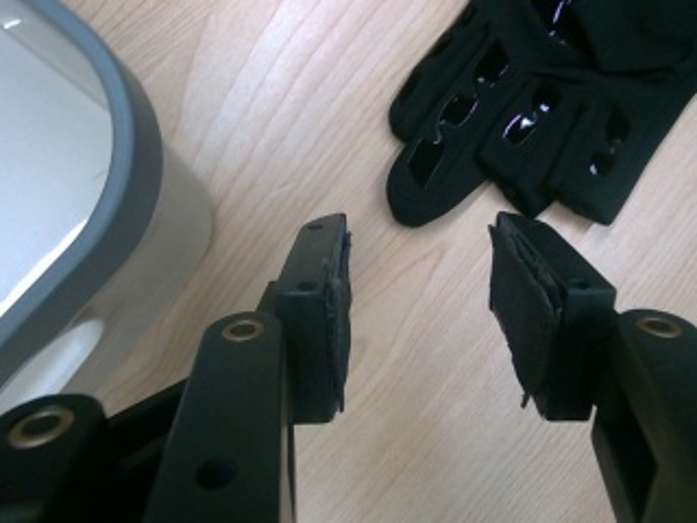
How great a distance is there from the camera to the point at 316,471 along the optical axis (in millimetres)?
181

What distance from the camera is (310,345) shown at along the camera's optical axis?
0.274 ft

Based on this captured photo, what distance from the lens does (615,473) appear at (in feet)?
0.225

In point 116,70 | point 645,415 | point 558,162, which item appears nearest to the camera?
point 645,415

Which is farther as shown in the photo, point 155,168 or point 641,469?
point 155,168

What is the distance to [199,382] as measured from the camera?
0.220ft

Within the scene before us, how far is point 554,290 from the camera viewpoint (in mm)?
80

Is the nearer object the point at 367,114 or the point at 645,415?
the point at 645,415

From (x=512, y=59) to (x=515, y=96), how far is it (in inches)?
0.63

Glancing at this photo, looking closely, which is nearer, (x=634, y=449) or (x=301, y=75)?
(x=634, y=449)

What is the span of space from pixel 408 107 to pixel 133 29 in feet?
0.379

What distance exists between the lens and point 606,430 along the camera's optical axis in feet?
0.239

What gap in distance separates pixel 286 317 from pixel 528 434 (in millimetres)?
141

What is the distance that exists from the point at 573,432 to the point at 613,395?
0.127 m

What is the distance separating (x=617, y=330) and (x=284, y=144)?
0.150 m

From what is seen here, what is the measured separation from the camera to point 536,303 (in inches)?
3.36

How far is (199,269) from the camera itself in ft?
0.619

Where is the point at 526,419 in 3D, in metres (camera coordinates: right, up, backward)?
(0.071, -0.063, -0.181)

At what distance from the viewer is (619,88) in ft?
0.587

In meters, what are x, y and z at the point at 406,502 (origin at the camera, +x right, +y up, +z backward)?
(0.023, -0.093, -0.180)

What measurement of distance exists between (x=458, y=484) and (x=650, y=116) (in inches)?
6.45

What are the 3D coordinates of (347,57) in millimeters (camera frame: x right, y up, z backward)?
(0, 84, -195)

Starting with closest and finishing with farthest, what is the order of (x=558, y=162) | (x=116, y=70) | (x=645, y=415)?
(x=645, y=415) → (x=116, y=70) → (x=558, y=162)
